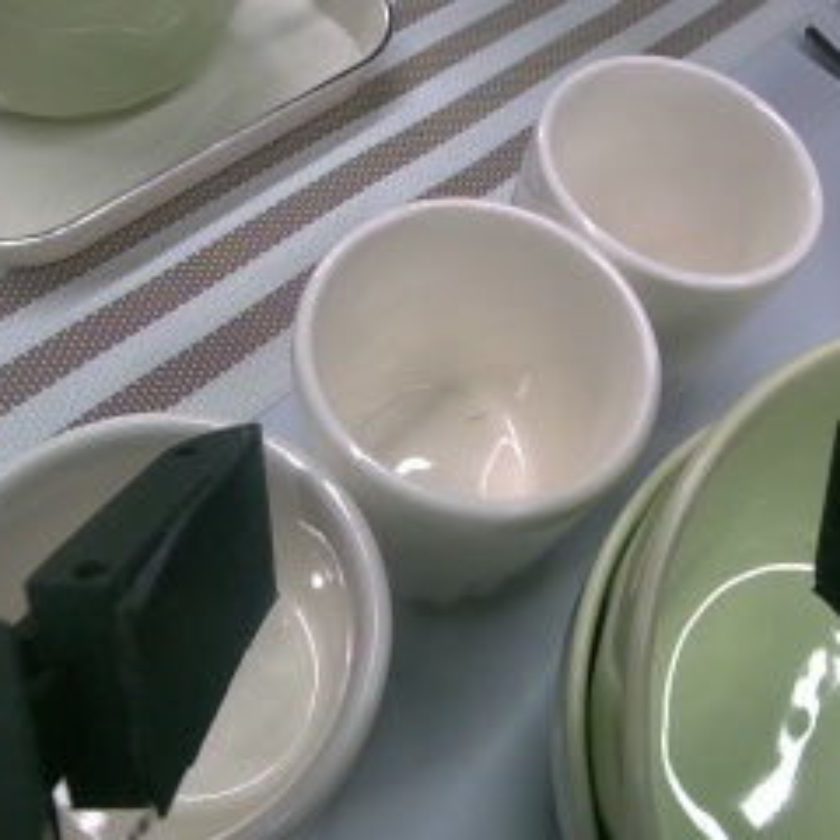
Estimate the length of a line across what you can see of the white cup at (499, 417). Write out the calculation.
True size ~ 6.3 cm
Edge pixels: (383, 214), (564, 530)
Apparent size = sqrt((564 - 383)**2 + (530 - 214)**2) = 364 px
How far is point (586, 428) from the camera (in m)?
0.156
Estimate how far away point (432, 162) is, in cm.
23.4
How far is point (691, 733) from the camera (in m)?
0.152
